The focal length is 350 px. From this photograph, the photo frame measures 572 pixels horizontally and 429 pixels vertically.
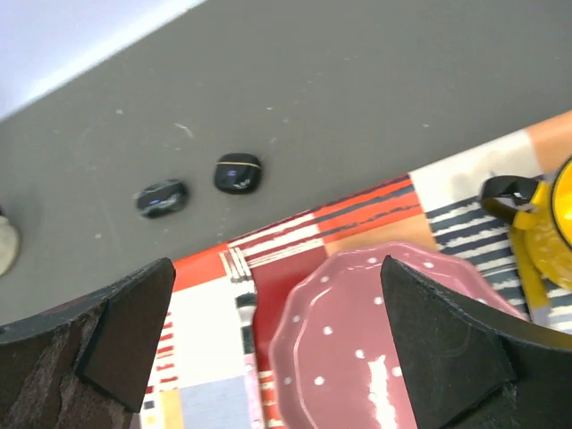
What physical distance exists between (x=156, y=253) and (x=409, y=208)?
28.5 centimetres

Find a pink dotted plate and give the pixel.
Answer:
(393, 357)

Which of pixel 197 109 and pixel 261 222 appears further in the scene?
pixel 197 109

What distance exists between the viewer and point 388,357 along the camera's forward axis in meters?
0.276

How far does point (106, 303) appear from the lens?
3.68 inches

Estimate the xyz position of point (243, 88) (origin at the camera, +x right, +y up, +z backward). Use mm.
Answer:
(-52, 157, -428)

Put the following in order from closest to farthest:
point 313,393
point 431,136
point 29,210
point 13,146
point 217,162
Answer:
point 313,393, point 431,136, point 217,162, point 29,210, point 13,146

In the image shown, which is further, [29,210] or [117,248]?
[29,210]

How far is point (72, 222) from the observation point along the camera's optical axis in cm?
48.4

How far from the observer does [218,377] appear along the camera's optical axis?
335 millimetres

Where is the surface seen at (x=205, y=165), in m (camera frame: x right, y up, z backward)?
(-0.096, 0.062, -0.418)

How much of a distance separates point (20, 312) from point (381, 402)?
48.6 centimetres

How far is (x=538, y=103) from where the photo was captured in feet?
0.964

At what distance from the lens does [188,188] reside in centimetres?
41.8

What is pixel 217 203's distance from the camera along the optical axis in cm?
39.5

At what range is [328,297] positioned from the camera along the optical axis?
0.998ft

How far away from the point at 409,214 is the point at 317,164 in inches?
4.25

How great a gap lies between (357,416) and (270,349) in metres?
0.087
